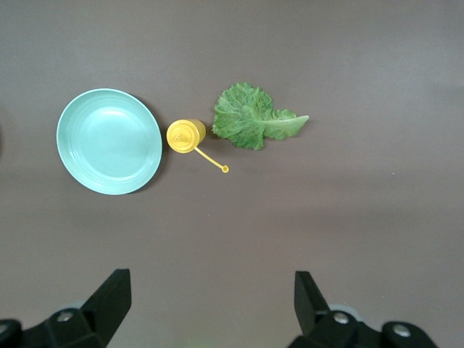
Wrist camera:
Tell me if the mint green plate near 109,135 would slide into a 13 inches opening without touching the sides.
Yes.
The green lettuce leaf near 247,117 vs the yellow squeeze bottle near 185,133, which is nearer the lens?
The yellow squeeze bottle.
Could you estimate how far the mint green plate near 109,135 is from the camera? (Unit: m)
0.539 metres.
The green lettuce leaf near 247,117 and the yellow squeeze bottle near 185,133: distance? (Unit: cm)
16.2 centimetres.
